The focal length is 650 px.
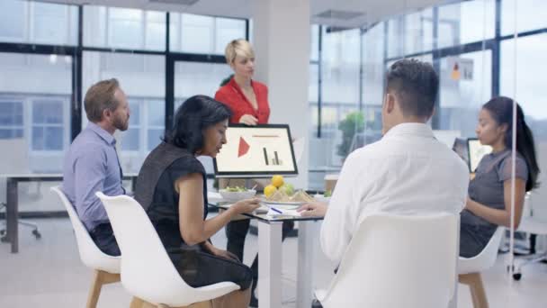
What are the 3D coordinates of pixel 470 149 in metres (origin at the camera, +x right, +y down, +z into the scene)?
(0.77, -0.02, 2.53)

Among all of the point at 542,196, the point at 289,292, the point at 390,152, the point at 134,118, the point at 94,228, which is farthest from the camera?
the point at 134,118

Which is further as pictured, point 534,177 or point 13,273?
point 13,273

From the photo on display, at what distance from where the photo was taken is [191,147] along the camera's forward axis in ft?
8.08

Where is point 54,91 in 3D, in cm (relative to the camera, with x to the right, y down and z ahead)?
(-172, -49, 510)

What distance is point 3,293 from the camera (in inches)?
173

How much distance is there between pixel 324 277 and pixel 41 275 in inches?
89.2

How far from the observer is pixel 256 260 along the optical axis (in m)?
3.87

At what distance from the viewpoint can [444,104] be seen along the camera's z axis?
2.65 m

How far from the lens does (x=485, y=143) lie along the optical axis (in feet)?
8.21

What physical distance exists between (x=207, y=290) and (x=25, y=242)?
2.80 metres

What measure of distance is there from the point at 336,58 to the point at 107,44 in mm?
2217

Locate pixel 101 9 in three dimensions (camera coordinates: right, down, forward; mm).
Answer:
(-1435, -1203, 5414)

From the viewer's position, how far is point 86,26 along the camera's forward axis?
5227mm

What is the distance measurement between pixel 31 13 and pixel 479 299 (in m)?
3.82

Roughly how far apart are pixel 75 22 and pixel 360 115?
8.59 feet

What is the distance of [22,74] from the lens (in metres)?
4.93

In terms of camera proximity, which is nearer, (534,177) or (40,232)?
(534,177)

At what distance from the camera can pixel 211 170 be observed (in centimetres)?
370

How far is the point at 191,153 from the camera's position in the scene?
8.09 feet

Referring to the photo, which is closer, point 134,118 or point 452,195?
point 452,195

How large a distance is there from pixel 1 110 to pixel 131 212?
3.04 metres

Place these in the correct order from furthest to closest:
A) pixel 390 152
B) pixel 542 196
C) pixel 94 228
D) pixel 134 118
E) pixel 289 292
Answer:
1. pixel 134 118
2. pixel 289 292
3. pixel 94 228
4. pixel 542 196
5. pixel 390 152
